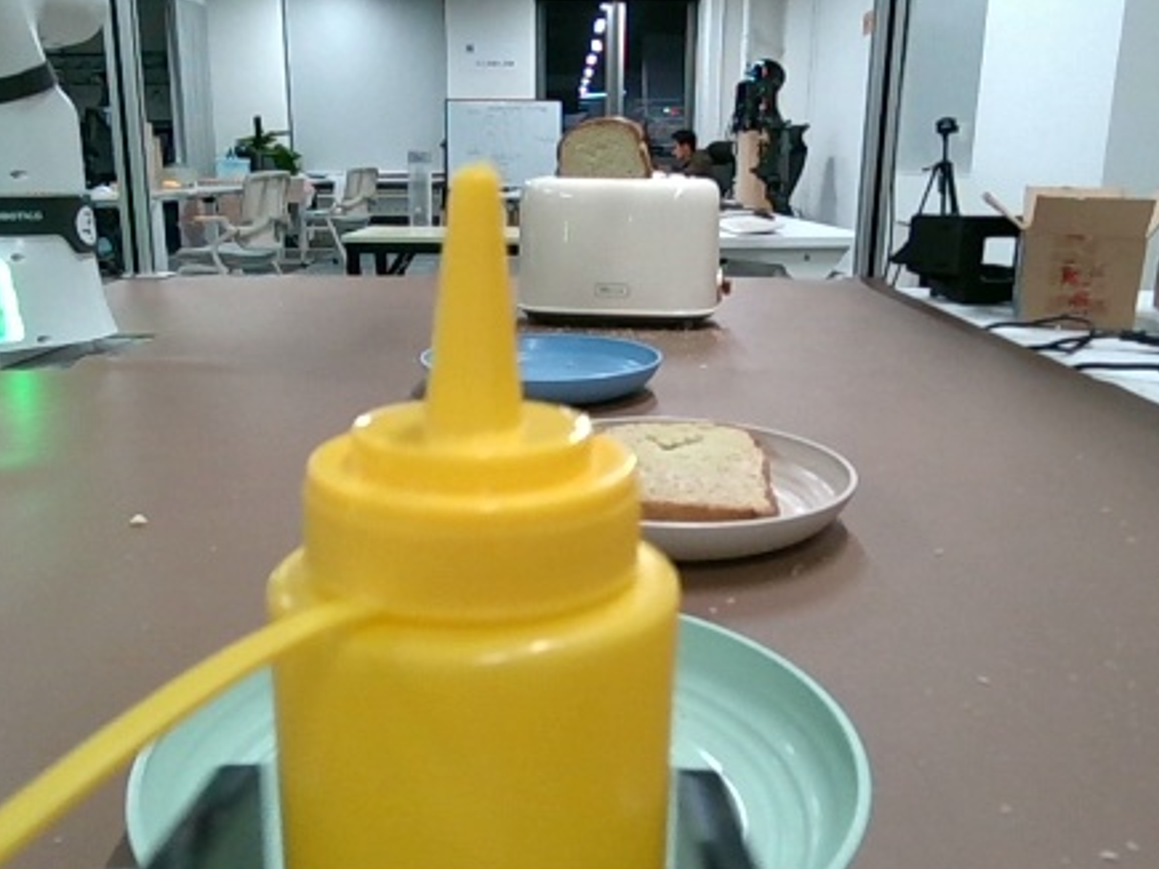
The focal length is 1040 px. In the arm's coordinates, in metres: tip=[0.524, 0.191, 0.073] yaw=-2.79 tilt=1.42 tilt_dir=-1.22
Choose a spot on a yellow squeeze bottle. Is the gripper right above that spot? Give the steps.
Yellow squeeze bottle: at (459, 595)
Going straight down, the gripper lands: below the picture
Error right in the picture ≈ 0.002 m
Error up in the picture ≈ -0.053 m (as if seen from straight overhead; perspective puts the point's pixel above the landing spot)
Picture right, in the arm's axes = (cos(yaw), sin(yaw)) = (cos(-2.79), sin(-2.79)) = (-0.939, -0.344)
Picture up, in the arm's axes = (-sin(yaw), cos(yaw)) = (0.344, -0.939)
Move = error right × picture right + error up × picture up = 0.002 × (-0.939, -0.344) + (-0.053) × (0.344, -0.939) = (-0.020, 0.049) m
Target = tip + move = (0.524, 0.191) + (-0.020, 0.049) = (0.504, 0.240) m
Length of the move = √((-0.020)² + 0.049²) = 0.053 m
Lined up (within 0.02 m)? 0.053 ≥ 0.02, so no
